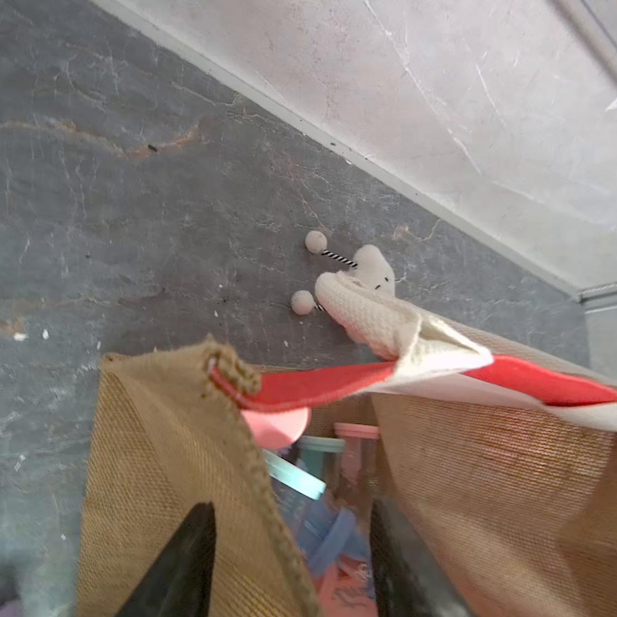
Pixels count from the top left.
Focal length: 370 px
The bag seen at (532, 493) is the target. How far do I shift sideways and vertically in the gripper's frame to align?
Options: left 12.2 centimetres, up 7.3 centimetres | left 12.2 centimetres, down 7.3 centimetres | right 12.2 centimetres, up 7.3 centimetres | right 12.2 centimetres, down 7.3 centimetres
right 12.2 centimetres, down 7.3 centimetres
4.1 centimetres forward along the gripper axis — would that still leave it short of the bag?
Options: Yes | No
Yes
